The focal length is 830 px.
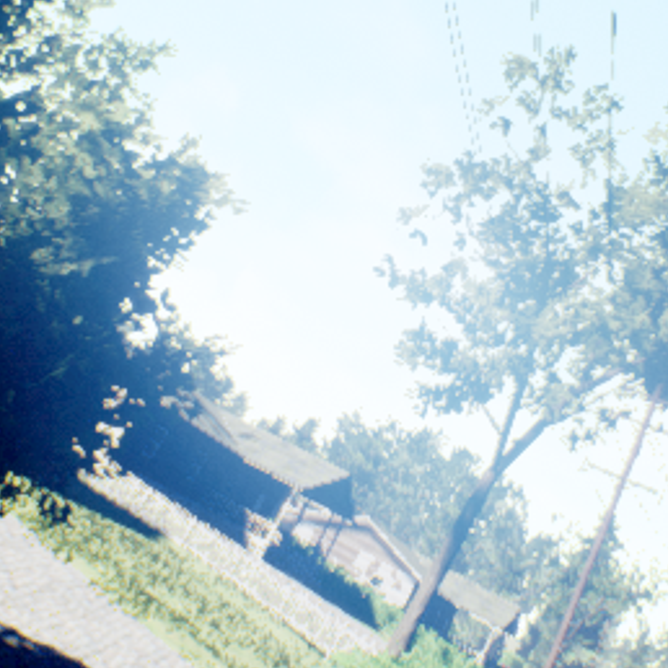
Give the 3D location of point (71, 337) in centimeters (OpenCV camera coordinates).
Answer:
(-244, -2, 818)

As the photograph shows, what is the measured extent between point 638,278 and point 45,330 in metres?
19.9

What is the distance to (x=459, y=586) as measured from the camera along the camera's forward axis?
72108 mm

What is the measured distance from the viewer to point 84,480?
3706 centimetres

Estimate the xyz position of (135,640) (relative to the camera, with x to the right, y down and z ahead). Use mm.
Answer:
(-3744, 5845, 17515)

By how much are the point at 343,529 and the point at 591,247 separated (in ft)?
134

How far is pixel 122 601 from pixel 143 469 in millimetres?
24793

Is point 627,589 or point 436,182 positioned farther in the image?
point 627,589

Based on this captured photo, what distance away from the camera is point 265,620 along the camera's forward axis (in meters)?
30.9

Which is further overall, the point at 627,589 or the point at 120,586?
the point at 627,589

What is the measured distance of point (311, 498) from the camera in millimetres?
56573

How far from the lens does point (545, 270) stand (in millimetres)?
28219

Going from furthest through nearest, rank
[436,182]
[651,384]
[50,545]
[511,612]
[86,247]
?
[511,612]
[651,384]
[436,182]
[50,545]
[86,247]

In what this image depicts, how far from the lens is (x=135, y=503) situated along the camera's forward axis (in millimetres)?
35699

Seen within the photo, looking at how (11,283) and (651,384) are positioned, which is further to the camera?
(651,384)

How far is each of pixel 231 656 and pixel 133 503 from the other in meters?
13.9

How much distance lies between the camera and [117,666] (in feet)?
50.3

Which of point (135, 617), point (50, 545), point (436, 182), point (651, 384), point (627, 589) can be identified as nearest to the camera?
point (135, 617)

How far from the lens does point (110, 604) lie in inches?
743

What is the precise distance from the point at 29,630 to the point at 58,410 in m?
7.40

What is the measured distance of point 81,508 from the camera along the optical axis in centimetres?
2717

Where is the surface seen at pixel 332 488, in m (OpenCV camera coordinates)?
(0.21, 9.28, 53.54)

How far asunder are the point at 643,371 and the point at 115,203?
87.8 ft
